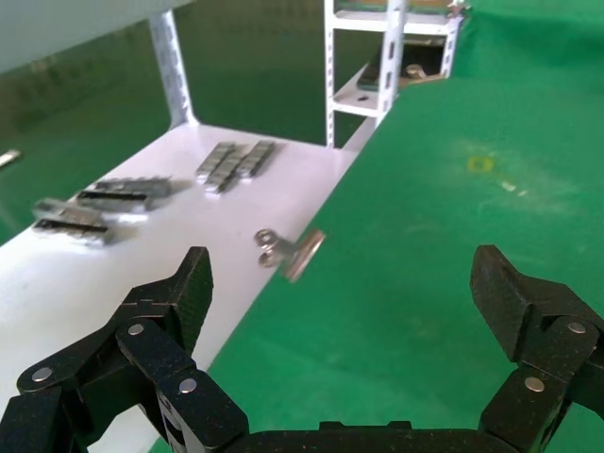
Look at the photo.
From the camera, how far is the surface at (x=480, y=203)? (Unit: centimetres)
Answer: 48.0 centimetres
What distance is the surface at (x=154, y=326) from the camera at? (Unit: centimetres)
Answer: 11.0 centimetres
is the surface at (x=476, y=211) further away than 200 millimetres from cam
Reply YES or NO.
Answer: YES
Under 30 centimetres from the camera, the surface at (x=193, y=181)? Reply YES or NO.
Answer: NO
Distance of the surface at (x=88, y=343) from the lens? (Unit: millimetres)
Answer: 105 millimetres
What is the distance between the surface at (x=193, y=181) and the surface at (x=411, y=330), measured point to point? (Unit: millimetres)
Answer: 533 millimetres
